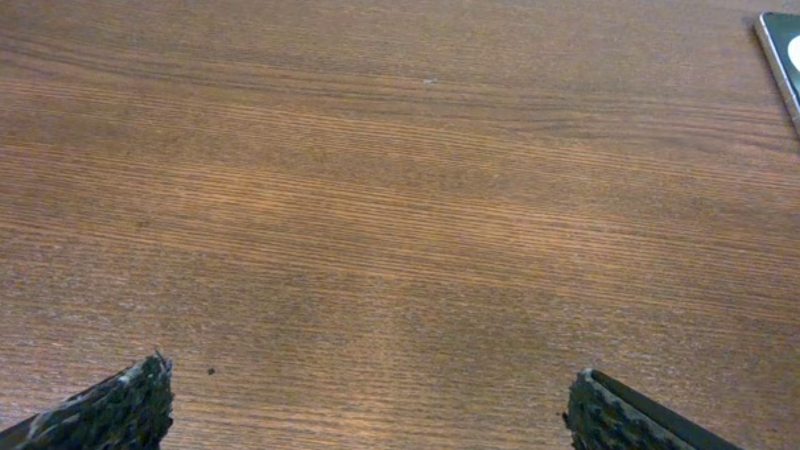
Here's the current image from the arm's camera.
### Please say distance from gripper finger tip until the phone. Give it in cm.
roughly 38.9cm

